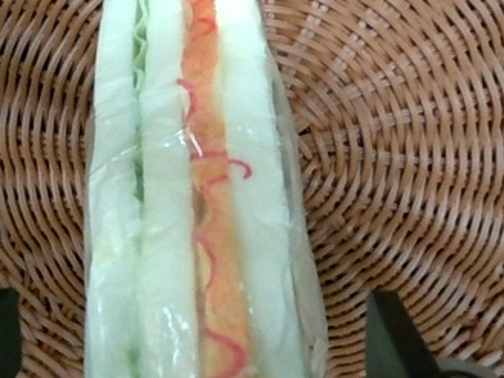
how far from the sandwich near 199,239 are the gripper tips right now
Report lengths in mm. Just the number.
39
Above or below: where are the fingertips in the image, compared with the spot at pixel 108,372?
above
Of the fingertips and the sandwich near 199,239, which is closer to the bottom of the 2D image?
the fingertips
